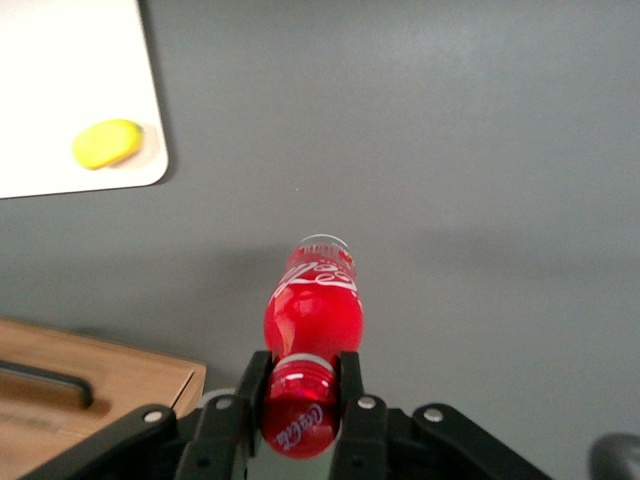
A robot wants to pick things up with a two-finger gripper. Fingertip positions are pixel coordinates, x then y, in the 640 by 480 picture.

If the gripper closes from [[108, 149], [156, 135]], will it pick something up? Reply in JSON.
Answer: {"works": false, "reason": "finger_hits_object"}

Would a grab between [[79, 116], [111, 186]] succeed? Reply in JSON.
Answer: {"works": true}

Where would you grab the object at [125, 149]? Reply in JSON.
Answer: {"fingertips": [[101, 115], [128, 169]]}

